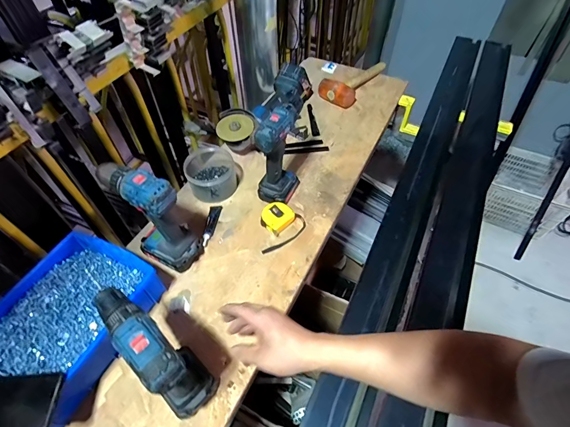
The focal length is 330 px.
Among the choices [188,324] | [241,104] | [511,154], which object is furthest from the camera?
[511,154]

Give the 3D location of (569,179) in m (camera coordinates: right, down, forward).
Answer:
(1.506, -0.183, 1.737)

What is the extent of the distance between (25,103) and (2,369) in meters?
0.432

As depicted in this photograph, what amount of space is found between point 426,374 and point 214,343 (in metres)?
0.355

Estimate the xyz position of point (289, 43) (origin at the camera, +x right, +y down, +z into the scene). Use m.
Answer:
(0.021, -0.743, 1.434)

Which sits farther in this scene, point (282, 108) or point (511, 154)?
point (511, 154)

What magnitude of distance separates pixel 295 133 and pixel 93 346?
697 millimetres

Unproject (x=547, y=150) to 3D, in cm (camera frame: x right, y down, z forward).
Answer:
(147.8, -35.3, 184.8)

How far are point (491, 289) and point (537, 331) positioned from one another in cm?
23.8

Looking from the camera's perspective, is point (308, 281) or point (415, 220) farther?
point (308, 281)

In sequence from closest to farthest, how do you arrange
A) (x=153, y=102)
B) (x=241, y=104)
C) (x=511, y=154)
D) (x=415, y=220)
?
(x=415, y=220) → (x=153, y=102) → (x=241, y=104) → (x=511, y=154)

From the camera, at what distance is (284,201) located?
0.757 metres

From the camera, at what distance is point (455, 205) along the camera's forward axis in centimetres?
78.5

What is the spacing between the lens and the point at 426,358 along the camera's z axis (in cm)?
38.0

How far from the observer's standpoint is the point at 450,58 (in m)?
1.198

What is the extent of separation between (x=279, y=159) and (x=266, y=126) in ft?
0.346

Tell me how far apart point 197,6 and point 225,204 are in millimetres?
579

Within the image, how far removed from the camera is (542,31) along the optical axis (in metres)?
1.380

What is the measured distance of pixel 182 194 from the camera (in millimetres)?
791

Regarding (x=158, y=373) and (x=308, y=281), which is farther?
(x=308, y=281)

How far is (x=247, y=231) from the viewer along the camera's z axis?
0.730 meters

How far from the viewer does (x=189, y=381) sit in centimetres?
48.3

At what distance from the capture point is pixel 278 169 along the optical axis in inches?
28.09
